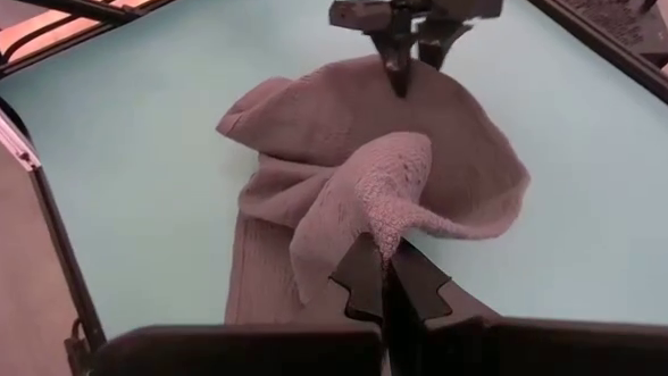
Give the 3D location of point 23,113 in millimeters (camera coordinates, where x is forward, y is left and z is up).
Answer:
(552, 467, 113)

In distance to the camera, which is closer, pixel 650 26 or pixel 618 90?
pixel 618 90

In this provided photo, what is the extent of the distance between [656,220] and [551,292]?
6.19 inches

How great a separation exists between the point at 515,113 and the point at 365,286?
0.492 m

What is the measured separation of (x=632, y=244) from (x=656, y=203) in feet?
0.213

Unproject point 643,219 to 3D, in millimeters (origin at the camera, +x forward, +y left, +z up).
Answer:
(413, -354, -36)

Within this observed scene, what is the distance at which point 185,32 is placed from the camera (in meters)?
0.608

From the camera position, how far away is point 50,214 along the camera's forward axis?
18.53 inches

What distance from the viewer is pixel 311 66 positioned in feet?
1.801

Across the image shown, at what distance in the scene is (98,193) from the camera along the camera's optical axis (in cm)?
48.6

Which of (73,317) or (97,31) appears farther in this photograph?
(97,31)

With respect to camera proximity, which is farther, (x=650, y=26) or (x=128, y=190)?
(x=650, y=26)

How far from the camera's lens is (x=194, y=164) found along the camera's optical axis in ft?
1.620

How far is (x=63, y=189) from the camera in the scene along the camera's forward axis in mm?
492

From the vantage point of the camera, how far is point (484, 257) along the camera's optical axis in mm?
407

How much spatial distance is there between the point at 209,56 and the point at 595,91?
0.567 m

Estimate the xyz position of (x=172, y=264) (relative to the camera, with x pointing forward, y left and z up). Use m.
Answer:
(0.434, 0.191, -0.090)

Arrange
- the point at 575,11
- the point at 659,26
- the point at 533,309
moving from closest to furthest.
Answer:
the point at 533,309, the point at 575,11, the point at 659,26

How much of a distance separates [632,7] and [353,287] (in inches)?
47.72

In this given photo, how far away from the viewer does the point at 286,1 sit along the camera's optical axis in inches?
24.44

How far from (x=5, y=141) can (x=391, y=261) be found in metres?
0.645

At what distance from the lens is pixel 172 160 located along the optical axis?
0.499 m

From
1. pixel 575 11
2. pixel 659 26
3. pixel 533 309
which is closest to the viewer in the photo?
pixel 533 309
